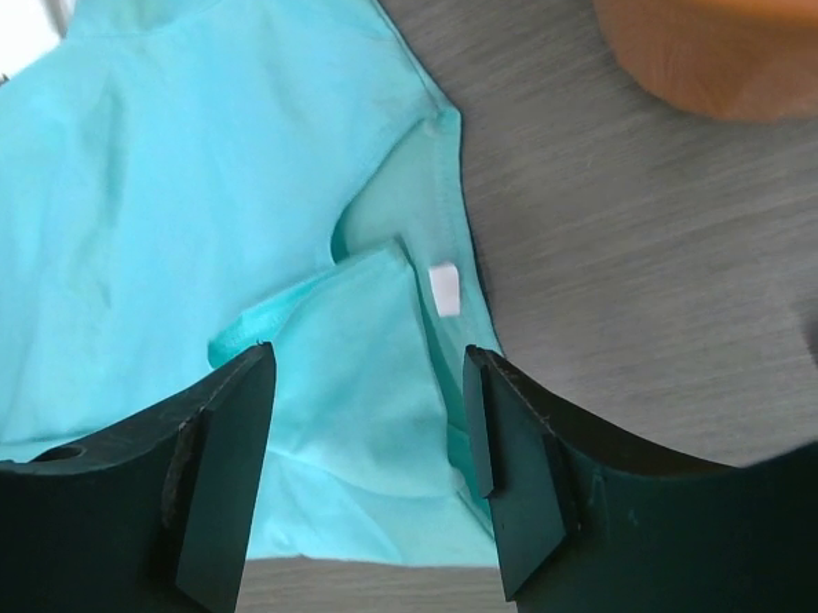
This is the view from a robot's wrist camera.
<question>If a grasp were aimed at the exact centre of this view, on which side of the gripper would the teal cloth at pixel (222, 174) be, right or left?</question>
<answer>left</answer>
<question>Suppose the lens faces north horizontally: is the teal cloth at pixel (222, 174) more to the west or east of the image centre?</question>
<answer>west</answer>
